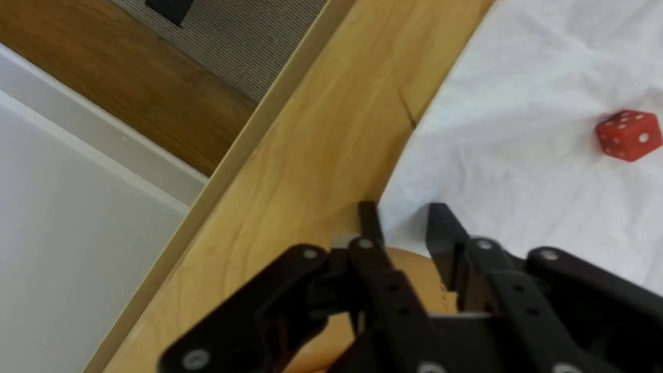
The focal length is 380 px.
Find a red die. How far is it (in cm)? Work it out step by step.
Position in the image: (630, 135)
Endpoints: (621, 111), (636, 160)
Apparent size = sqrt((636 - 621)^2 + (160 - 111)^2) = 51 px
Actual size: about 2.2 cm
Distance from the camera = focal length * actual size / apparent size = 380 * 2.2 / 51 = 16.4 cm
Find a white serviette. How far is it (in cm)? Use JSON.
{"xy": [518, 175], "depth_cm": 16.8}
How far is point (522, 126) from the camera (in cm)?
16.1
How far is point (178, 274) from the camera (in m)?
0.17
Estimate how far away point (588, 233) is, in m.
0.18
